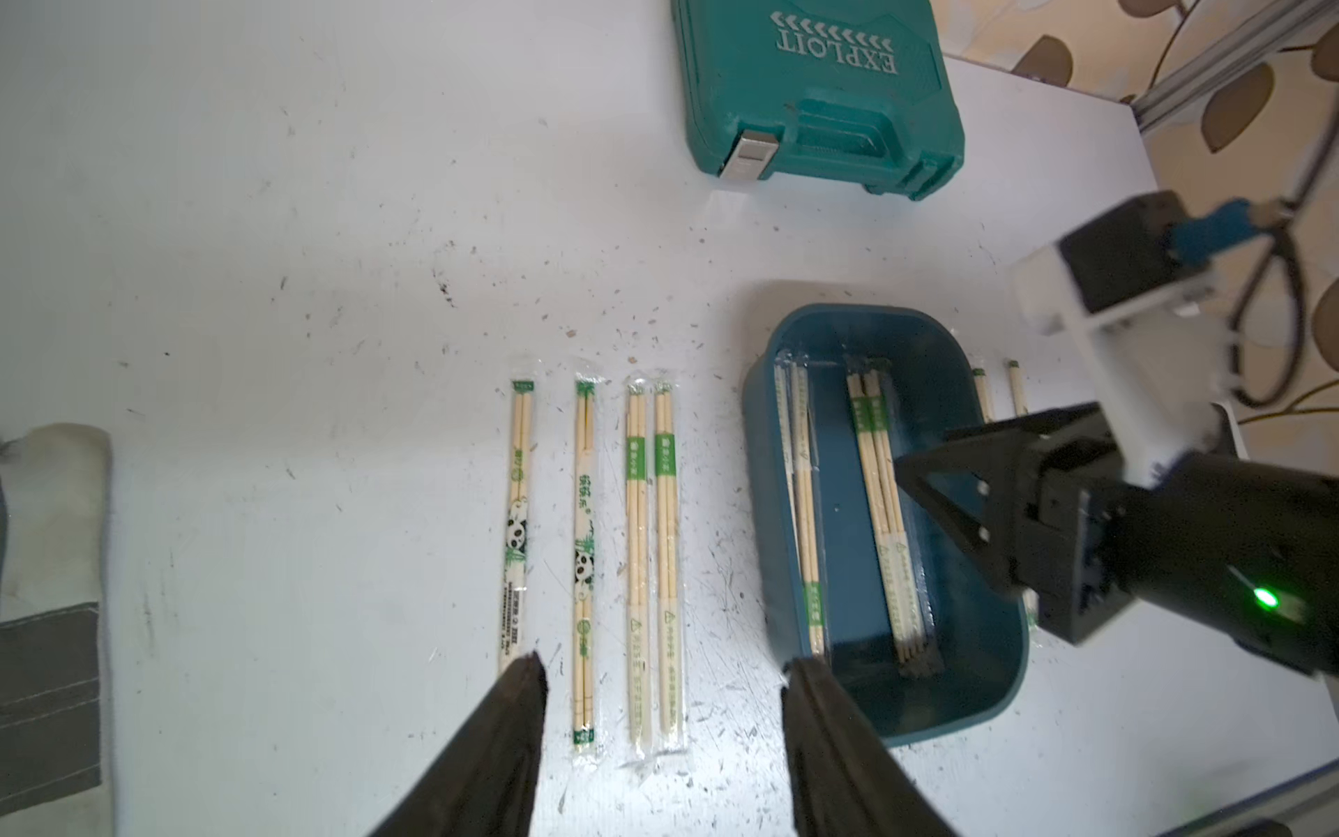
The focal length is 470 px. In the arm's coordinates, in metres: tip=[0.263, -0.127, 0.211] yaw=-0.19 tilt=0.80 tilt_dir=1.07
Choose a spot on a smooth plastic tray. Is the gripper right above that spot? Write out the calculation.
Smooth plastic tray: pixel (913, 710)
Where the gripper would land: (566, 602)
Gap right in the picture ≈ 0.201 m
Gap up in the picture ≈ -0.057 m
Picture right, in the arm's axes = (cos(yaw), sin(yaw)) = (cos(-0.19), sin(-0.19)) = (0.982, -0.189)
Picture up, in the arm's axes = (-sin(yaw), cos(yaw)) = (0.189, 0.982)
Move = gap right × picture right + gap up × picture up = 0.201 × (0.982, -0.189) + (-0.057) × (0.189, 0.982) = (0.187, -0.094) m
Goal = tip + move = (0.263, -0.127) + (0.187, -0.094) = (0.450, -0.221) m
Length of the move = √(0.187² + (-0.094)²) = 0.209 m
Lined up (within 0.02 m)? 0.209 ≥ 0.02, so no
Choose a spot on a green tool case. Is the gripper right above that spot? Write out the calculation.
Green tool case: pixel (816, 82)
Where the gripper would land: (566, 602)
Gap right in the picture ≈ 0.164 m
Gap up in the picture ≈ 0.359 m
Picture right, in the arm's axes = (cos(yaw), sin(yaw)) = (cos(-0.19), sin(-0.19)) = (0.982, -0.189)
Picture up, in the arm's axes = (-sin(yaw), cos(yaw)) = (0.189, 0.982)
Move = gap right × picture right + gap up × picture up = 0.164 × (0.982, -0.189) + 0.359 × (0.189, 0.982) = (0.229, 0.322) m
Goal = tip + move = (0.263, -0.127) + (0.229, 0.322) = (0.492, 0.195) m
Length of the move = √(0.229² + 0.322²) = 0.395 m
Lined up (within 0.02 m)? 0.395 ≥ 0.02, so no
